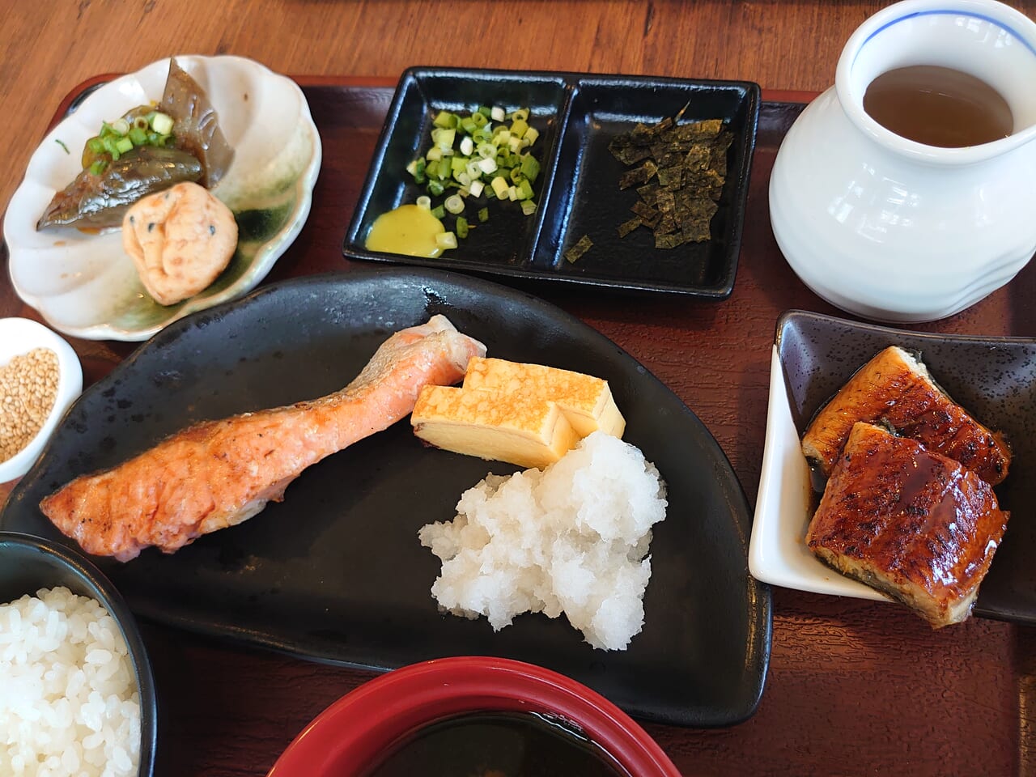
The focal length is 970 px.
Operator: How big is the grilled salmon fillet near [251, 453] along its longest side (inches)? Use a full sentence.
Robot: Tip to tip, the grilled salmon fillet near [251, 453] measures about 5.5 inches.
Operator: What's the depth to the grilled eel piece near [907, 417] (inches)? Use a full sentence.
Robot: Seen from the camera, the grilled eel piece near [907, 417] lies at a depth of 10.6 inches.
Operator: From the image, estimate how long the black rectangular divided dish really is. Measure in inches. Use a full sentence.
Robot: Measured along its longest side, the black rectangular divided dish is about 5.4 inches.
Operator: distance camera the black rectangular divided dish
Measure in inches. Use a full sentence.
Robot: The black rectangular divided dish sits 14.1 inches from the camera.
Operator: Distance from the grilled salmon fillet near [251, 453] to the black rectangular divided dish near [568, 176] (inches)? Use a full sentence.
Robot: The grilled salmon fillet near [251, 453] lies at a distance from the black rectangular divided dish near [568, 176] of about 6.0 inches.
